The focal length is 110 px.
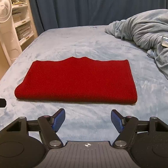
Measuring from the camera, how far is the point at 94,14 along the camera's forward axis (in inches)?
50.27

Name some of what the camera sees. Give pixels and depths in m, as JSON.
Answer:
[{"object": "pale blue plush bed sheet", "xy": [148, 89], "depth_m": 0.433}, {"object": "rumpled grey-blue blanket", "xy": [163, 34], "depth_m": 0.503}, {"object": "dark blue curtain", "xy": [96, 5], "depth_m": 1.198}, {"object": "red knit garment", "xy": [77, 80], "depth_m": 0.472}]

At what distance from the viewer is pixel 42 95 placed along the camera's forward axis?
41.5 centimetres

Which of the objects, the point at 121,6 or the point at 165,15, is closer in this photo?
the point at 165,15

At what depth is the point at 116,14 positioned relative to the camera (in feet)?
4.121

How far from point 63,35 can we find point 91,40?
15.55 inches

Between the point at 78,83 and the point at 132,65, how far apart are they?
1.107ft

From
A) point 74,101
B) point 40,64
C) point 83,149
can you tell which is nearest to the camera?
point 83,149

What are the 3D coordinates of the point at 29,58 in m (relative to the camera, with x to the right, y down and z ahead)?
(-0.422, -0.196, 0.762)

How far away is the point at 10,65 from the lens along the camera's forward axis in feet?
3.375

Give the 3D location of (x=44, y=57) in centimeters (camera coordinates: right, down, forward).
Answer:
(-28.2, -18.7, 73.7)

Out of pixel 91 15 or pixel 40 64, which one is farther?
pixel 91 15

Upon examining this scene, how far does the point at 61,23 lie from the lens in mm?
1374

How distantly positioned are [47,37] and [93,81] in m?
1.001

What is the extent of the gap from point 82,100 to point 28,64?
50.2cm

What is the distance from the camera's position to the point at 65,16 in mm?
1306

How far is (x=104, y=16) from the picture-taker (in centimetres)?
129.3

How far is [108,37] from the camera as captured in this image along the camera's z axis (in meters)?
0.992
